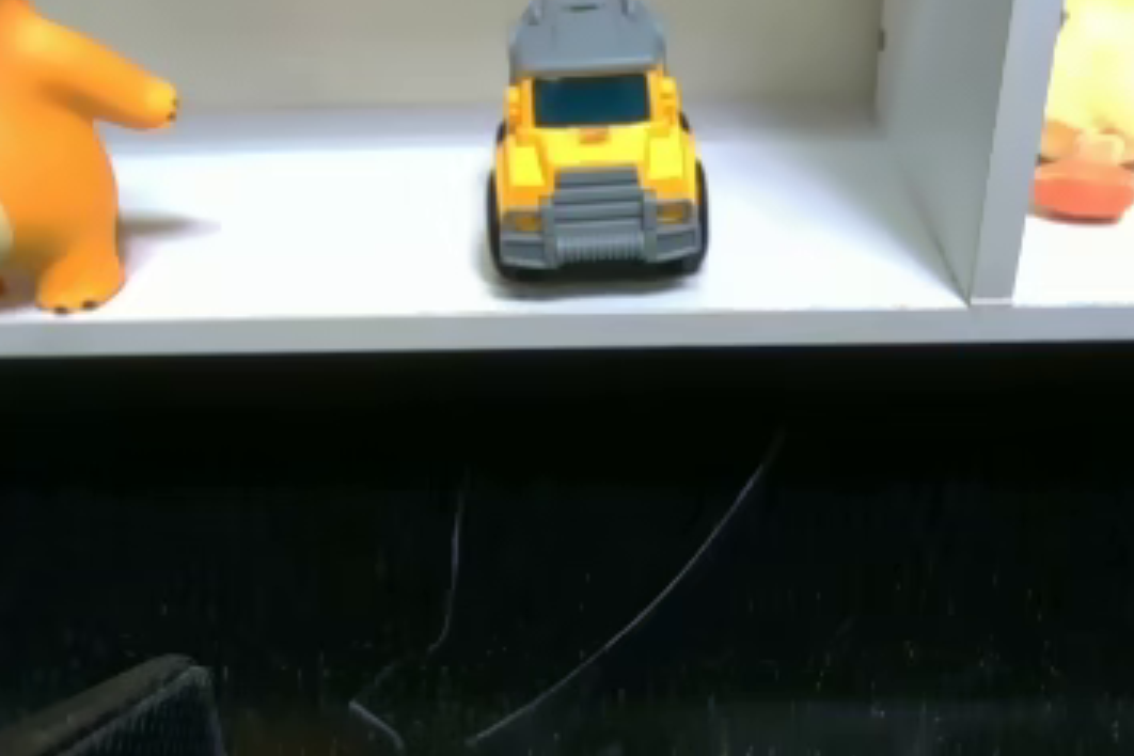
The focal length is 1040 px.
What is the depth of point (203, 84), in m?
0.455
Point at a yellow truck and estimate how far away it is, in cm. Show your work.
Position in the image: (600, 200)
Endpoints: (501, 131), (690, 131)
Size in the image = 690 − 501 = 189 px
Actual size ≈ 5.2 cm
Distance from the camera = focal length × actual size ÷ size in the image = 1040 × 5.2 ÷ 189 = 28.6 cm
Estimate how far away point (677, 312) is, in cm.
29.5
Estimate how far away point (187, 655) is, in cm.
31.9
